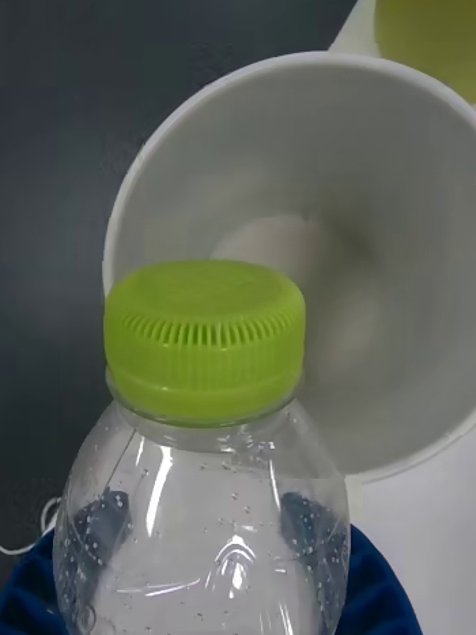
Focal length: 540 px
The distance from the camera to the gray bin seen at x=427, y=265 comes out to 359 millimeters.
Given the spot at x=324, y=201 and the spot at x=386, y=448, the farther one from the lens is the spot at x=324, y=201.
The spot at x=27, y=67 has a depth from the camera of 1212 millimeters.
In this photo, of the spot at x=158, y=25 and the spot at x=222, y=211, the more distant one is the spot at x=158, y=25.
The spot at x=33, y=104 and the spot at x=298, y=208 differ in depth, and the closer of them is the spot at x=298, y=208.
